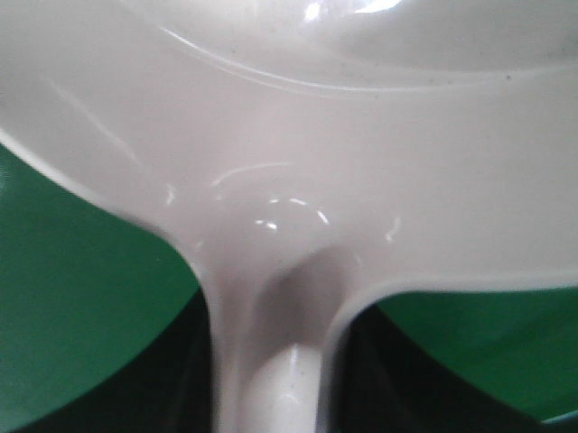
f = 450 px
Tell me the end-effector-frame translation to the handle at (x=272, y=380). Give it in m. A rough figure will do.
Answer: left: 0.00 m, then down: 0.01 m, then back: 0.02 m
